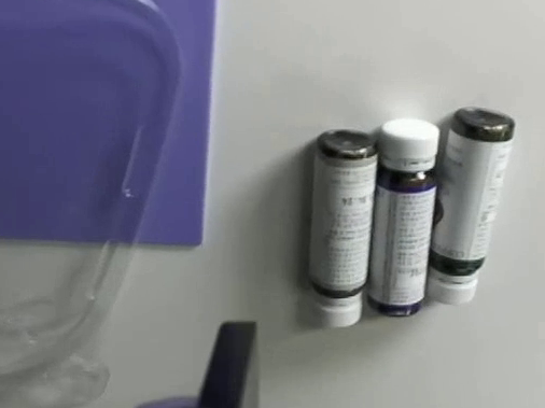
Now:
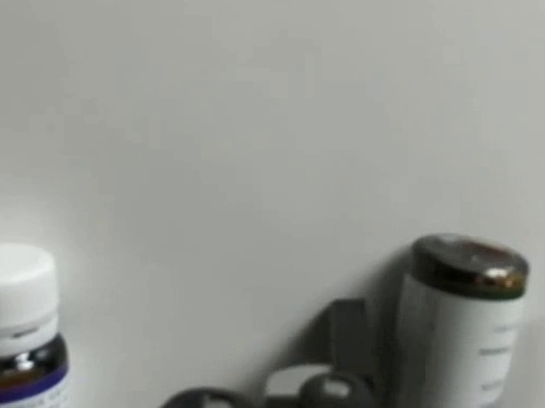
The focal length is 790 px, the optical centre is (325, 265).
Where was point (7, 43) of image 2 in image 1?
[423, 24]
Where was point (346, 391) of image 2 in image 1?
on the gripper
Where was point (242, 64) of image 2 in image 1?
[528, 31]
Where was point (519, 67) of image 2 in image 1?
out of view
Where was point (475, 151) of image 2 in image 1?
out of view
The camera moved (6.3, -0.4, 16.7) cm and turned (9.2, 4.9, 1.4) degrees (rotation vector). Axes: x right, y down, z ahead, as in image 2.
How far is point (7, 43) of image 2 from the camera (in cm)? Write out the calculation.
Same point in image 1: (423, 24)
Lens distortion: small
Without the rotation = (423, 24) rotated by (-9.2, -4.9, -1.4) degrees = (348, 157)
Parallax in x = 348 − 7 = 341 px
Pixels from centre = 348 − 325 = 23 px
Depth = (focal length × move right − pixels from centre × move ahead) / parallax = (790 × 6.3 − 23 × 16.7) / 341 = (4977 − 384.1) / 341 = 4592.9 / 341 = 13.5 cm
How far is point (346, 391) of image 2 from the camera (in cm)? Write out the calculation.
Same point in image 1: it moves with the camera, so can't triangulate
Depth ≈ 12.6 cm
